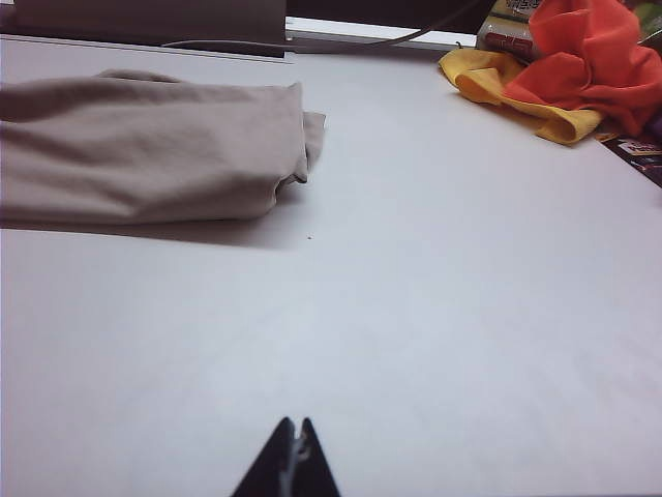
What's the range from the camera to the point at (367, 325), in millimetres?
It's roughly 277 mm from the lens.
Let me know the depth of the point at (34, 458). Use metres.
0.197 m.
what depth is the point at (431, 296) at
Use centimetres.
30.3 cm, roughly.
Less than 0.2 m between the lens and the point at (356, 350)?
No
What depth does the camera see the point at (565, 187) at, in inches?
Somewhere near 17.4 in.
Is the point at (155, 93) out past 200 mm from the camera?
Yes
